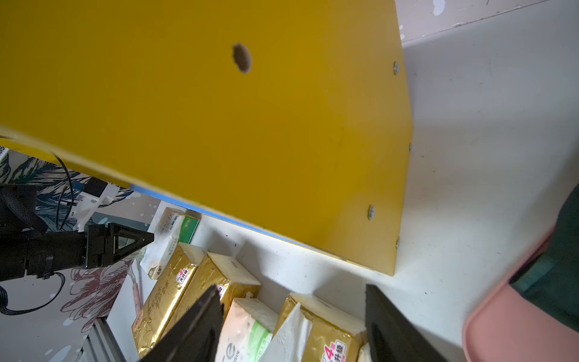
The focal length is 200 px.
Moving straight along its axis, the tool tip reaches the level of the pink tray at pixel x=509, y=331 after 42 mm.
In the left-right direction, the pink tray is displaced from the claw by 192 mm right.
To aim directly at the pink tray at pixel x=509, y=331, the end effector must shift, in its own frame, down.
